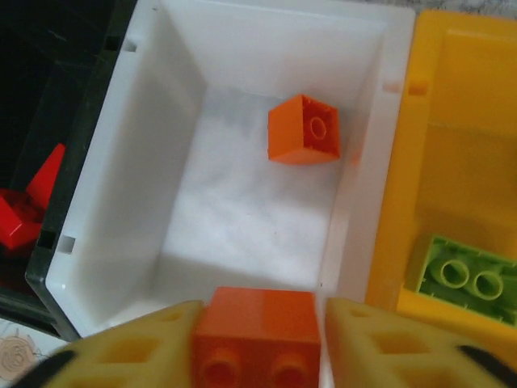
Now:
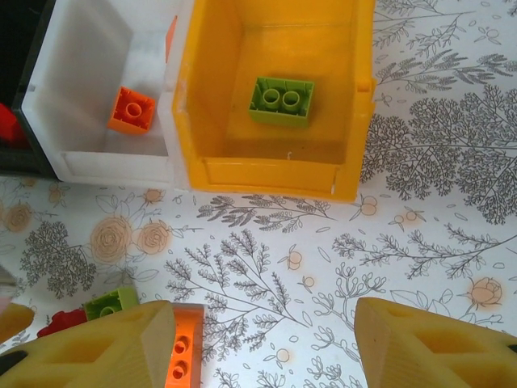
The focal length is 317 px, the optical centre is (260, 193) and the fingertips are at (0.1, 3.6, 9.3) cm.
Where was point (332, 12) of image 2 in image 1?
out of view
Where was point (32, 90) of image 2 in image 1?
[68, 249]
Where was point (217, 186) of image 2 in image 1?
out of view
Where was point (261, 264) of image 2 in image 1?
out of view
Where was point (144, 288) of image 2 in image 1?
out of view
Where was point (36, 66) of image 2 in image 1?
[76, 199]
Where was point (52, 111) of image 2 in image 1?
[96, 271]
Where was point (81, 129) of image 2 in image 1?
[132, 269]
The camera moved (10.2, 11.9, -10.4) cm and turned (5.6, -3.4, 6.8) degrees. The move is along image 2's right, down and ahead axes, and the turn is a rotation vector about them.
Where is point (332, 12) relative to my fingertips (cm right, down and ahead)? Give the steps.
Match in image 1: out of view, so can't triangulate
Estimated depth ~ 26.3 cm
Right of the camera ~ 6.0 cm
Down from the camera ~ -15.2 cm
Offset = (right, down, depth) - fingertips = (6.0, -15.2, 26.3) - (0.1, 3.6, 9.3) = (5.9, -18.8, 17.0) cm
If I closed now, would that point be between the fingertips? no
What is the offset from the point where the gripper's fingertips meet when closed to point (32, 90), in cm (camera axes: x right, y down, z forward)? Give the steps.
Match in image 1: (68, 249)
Lens distortion: small
Without the rotation = (68, 249) rotated by (-5.6, 3.4, -6.8) degrees = (98, 300)
Parallax in y = 300 - 90 = 210 px
Pixels from centre = 300 - 193 = 107 px
Depth = (focal length * move down - pixels from centre * move ahead) / parallax = (317 * 11.9 - 107 * (-10.4)) / 210 = (3772.3 - (-1112.8)) / 210 = 4885.1 / 210 = 23.3 cm
Right of the camera ~ -17.1 cm
Down from the camera ~ -7.7 cm
Offset = (right, down, depth) - fingertips = (-17.1, -7.7, 23.3) - (0.1, 3.6, 9.3) = (-17.2, -11.3, 14.0) cm
If I closed now, would that point be between the fingertips? no
